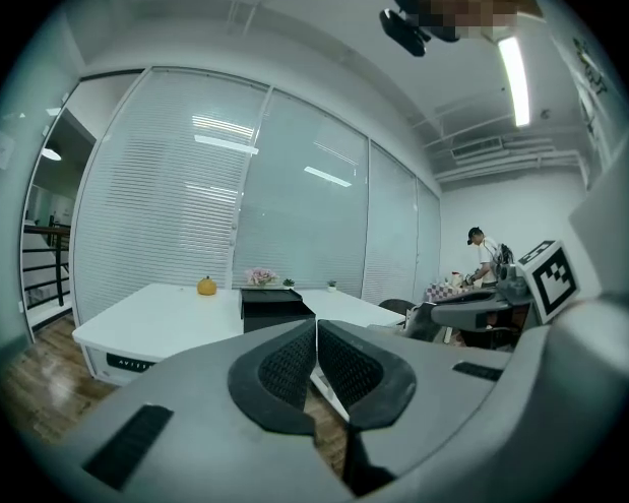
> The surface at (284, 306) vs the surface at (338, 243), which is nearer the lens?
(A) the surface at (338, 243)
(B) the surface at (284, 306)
(B)
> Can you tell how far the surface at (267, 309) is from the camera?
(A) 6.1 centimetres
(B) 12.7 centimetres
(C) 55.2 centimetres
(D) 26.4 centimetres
(C)
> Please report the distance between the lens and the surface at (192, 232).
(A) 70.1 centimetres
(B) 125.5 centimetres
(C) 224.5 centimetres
(A)
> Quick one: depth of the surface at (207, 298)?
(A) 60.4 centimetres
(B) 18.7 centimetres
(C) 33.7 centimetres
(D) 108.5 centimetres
(A)
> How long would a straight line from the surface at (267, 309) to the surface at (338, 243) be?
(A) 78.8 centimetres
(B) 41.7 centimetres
(A)
